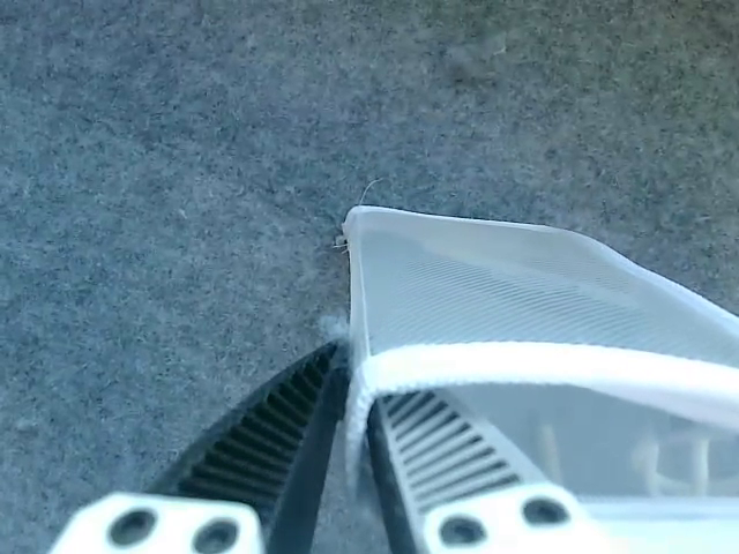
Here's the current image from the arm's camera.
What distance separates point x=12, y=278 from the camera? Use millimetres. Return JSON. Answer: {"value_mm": 283}
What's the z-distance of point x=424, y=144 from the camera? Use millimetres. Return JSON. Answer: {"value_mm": 300}
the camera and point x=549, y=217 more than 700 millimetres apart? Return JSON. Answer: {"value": false}
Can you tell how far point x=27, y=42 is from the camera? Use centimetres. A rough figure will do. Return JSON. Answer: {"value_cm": 30}
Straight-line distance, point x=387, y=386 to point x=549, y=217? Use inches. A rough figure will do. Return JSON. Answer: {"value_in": 9}
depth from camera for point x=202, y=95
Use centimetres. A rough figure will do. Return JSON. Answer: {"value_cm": 30}
